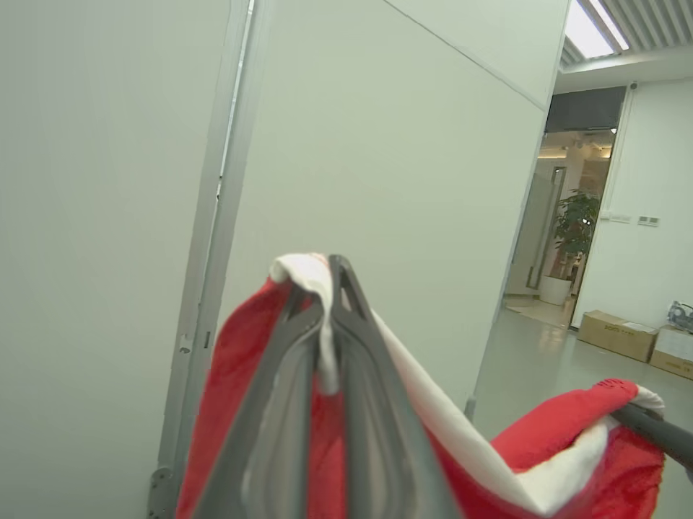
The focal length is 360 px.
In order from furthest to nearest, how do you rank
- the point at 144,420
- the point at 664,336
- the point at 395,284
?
1. the point at 664,336
2. the point at 395,284
3. the point at 144,420

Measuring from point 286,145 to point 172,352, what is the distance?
0.444 metres

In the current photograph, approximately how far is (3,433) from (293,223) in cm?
58.9

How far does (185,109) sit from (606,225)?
4.094 m

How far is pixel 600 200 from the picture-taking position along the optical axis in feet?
11.841

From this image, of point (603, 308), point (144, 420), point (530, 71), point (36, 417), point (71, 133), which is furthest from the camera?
point (603, 308)

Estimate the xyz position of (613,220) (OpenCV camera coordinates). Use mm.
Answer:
(2533, -377, 3477)

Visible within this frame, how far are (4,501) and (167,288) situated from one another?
419 mm

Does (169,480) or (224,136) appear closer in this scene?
(224,136)

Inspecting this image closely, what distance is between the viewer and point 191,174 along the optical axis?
570 mm

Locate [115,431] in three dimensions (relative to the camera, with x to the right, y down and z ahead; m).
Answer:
(-0.403, 0.303, 0.579)

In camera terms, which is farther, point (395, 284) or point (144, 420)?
point (395, 284)

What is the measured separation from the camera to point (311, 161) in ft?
2.342

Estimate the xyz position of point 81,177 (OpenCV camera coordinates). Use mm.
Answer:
(-388, -121, 473)

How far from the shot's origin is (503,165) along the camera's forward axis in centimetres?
112.8

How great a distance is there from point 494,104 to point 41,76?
1.070 metres

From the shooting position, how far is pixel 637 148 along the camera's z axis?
331.0 cm

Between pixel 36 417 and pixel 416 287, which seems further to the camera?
pixel 416 287

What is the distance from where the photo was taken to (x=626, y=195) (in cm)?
337.4

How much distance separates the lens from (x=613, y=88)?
10.945 ft

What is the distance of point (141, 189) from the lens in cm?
52.7

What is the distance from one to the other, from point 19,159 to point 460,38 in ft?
3.225

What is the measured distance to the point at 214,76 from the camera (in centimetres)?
55.7
